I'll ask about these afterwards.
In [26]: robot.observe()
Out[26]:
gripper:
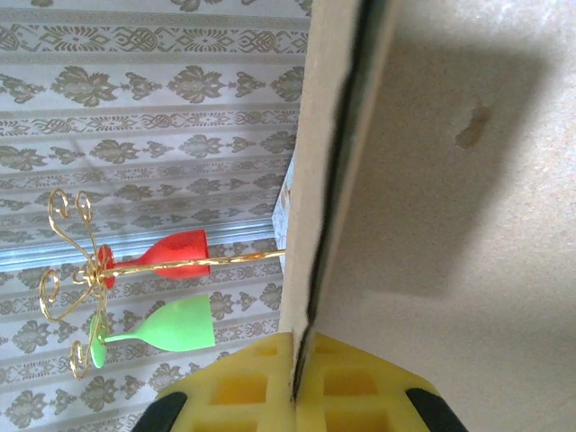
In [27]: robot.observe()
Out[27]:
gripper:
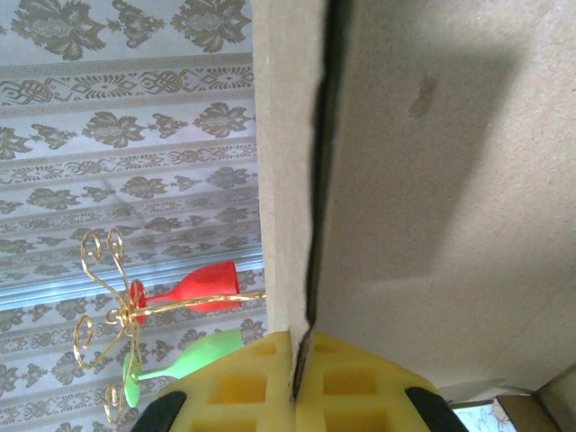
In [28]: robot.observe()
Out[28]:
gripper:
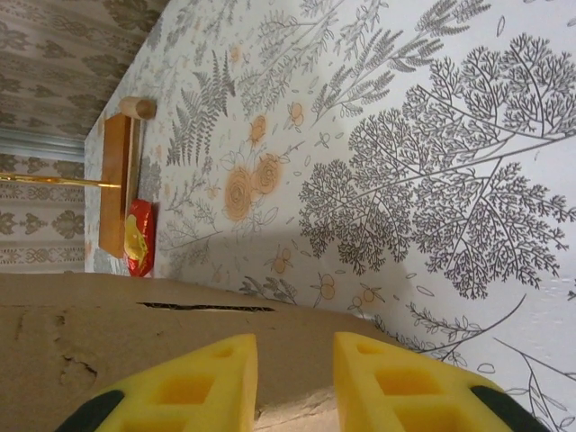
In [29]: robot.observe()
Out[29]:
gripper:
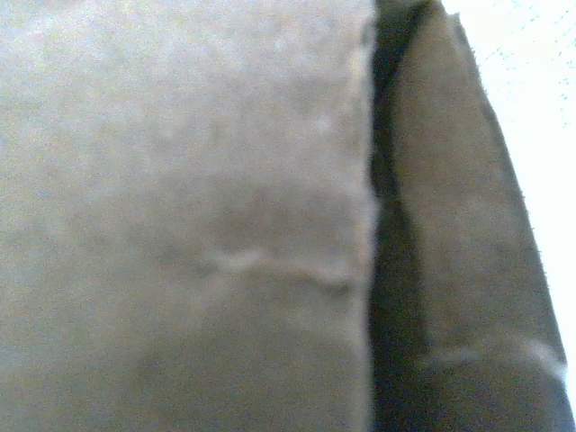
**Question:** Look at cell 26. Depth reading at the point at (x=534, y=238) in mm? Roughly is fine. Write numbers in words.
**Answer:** one hundred twenty-four millimetres

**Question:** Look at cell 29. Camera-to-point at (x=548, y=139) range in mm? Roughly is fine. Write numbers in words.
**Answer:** one hundred eleven millimetres

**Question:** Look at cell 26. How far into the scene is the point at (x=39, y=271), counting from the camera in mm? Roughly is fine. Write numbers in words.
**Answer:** eight hundred nine millimetres

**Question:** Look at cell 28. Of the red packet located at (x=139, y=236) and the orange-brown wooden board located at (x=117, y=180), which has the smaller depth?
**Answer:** the red packet

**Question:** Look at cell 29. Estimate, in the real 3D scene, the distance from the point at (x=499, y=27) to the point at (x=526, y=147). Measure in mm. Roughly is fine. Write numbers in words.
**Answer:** thirty-eight millimetres

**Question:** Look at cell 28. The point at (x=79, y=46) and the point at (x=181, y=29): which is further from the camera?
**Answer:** the point at (x=79, y=46)

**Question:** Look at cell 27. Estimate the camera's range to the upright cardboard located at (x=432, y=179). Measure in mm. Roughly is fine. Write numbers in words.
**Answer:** one hundred five millimetres

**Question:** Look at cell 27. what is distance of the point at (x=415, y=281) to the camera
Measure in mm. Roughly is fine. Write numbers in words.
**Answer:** one hundred thirty-five millimetres

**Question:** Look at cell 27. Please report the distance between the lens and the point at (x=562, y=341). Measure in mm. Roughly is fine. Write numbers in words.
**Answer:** one hundred seventy-seven millimetres

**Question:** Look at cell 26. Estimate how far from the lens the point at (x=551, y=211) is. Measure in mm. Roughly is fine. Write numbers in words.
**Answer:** one hundred seventeen millimetres

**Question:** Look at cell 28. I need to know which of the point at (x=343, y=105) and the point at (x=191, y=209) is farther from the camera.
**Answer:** the point at (x=191, y=209)

